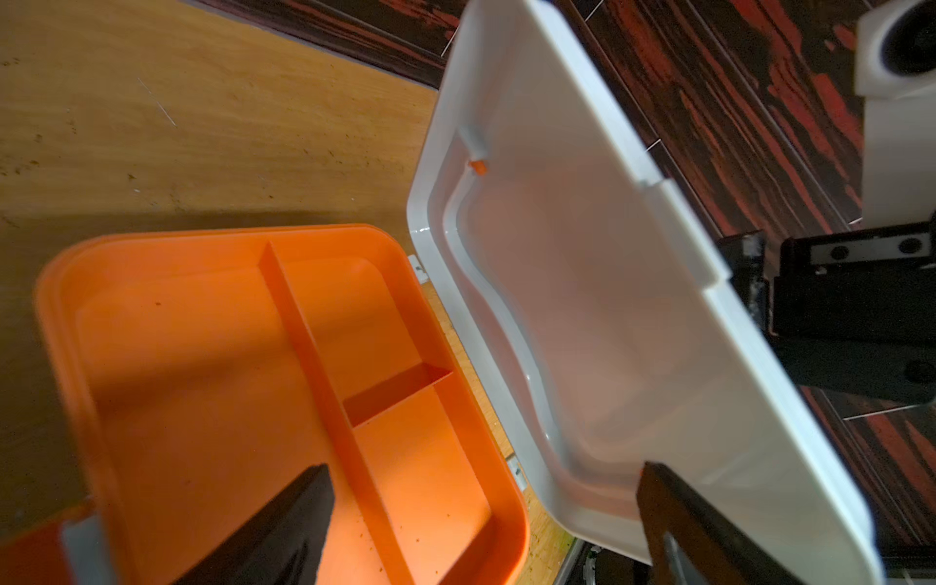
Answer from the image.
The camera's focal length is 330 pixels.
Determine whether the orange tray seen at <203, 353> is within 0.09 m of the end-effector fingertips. nope
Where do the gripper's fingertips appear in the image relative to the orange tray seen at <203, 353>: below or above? below
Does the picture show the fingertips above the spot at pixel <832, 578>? yep
